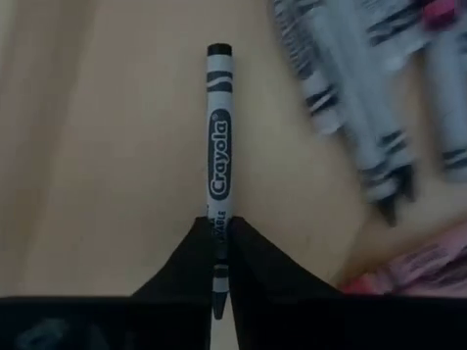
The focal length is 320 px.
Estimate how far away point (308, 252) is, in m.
0.11
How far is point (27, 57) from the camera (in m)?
0.11
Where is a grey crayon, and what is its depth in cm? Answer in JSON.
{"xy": [218, 147], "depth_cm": 10.2}
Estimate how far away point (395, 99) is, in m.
0.10
